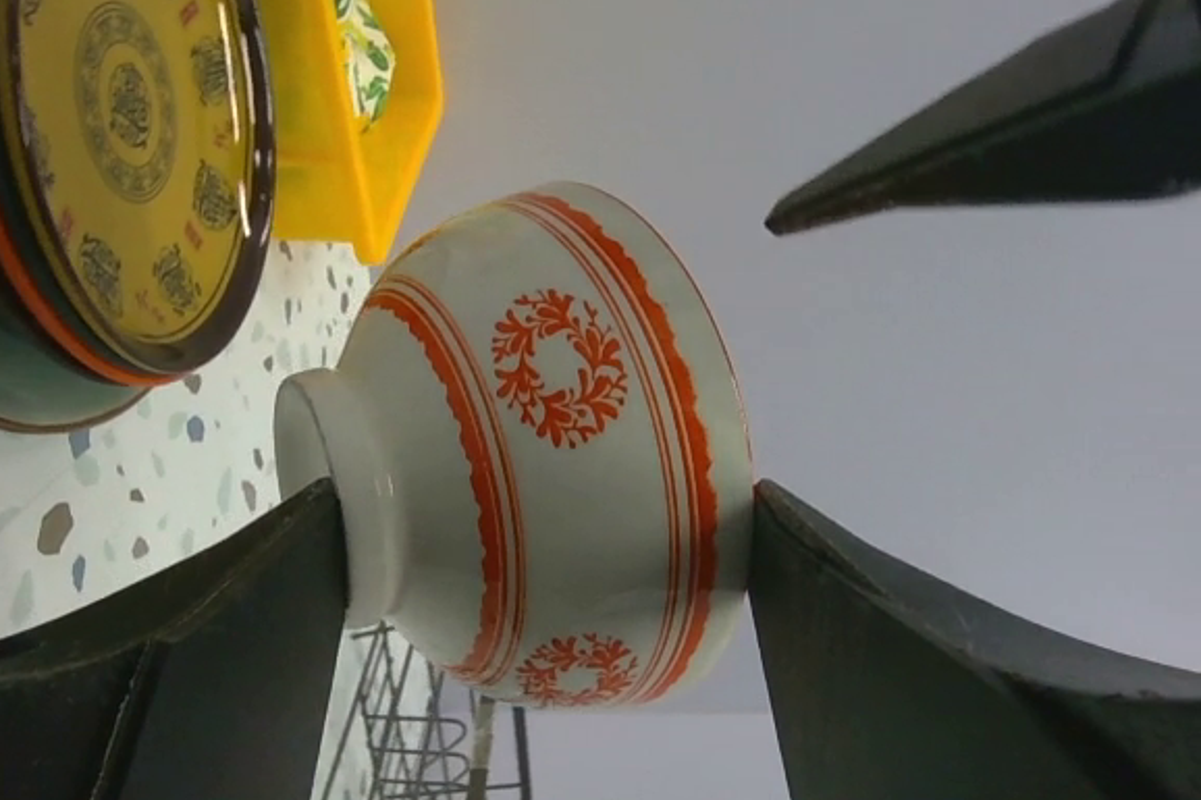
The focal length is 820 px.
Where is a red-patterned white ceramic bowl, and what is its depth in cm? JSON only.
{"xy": [524, 424], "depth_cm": 13.0}
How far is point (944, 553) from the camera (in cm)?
77.2
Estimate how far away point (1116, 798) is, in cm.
5.4
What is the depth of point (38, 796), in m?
0.060
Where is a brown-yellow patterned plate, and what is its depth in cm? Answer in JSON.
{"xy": [127, 38], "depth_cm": 23.1}
